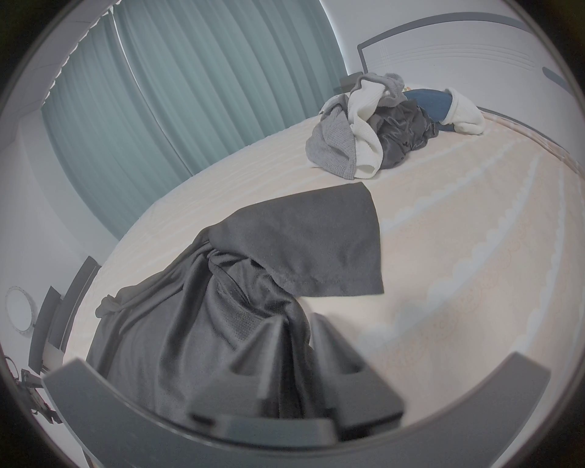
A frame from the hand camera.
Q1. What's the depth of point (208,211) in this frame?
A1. 0.326 m.

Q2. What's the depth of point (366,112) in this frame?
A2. 0.168 m.

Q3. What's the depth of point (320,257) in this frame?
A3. 0.121 m.

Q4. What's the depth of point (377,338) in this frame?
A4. 0.080 m.

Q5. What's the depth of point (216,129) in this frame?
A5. 1.137 m.

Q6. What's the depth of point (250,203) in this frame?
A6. 0.266 m.

